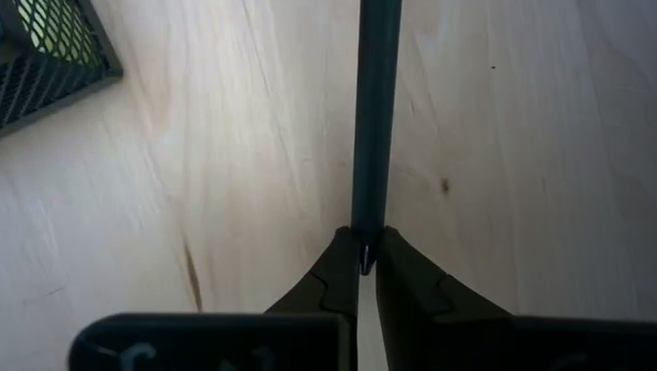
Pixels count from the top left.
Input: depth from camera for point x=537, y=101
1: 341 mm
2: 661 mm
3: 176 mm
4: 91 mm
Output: 4
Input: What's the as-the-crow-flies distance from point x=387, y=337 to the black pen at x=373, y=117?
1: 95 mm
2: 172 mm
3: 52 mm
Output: 3
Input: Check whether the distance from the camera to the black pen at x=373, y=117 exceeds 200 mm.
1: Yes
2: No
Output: 2
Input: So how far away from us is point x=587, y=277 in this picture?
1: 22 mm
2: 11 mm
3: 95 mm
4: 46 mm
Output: 3
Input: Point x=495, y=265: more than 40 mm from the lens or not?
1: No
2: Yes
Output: 2
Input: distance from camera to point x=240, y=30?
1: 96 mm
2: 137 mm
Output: 1
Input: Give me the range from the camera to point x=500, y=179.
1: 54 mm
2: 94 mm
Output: 2
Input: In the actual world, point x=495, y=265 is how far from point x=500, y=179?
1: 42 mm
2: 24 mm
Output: 2
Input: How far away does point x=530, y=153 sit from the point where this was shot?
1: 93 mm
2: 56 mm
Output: 1
